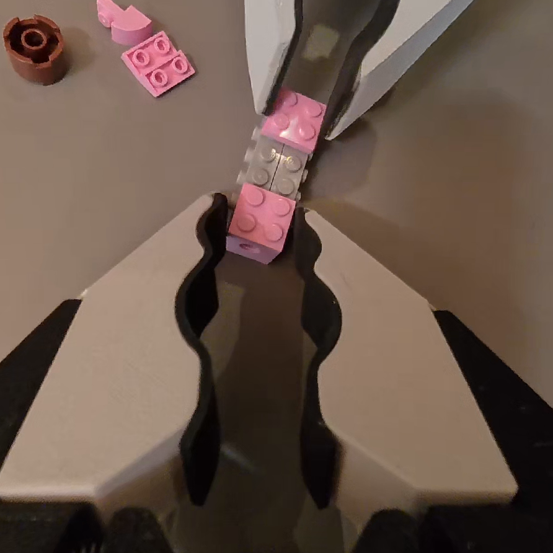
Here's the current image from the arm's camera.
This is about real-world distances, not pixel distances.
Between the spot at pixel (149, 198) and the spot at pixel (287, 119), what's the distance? Straight line: 0.047 m.
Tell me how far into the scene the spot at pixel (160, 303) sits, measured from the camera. Approximately 0.095 m.
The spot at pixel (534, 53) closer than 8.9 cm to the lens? No.
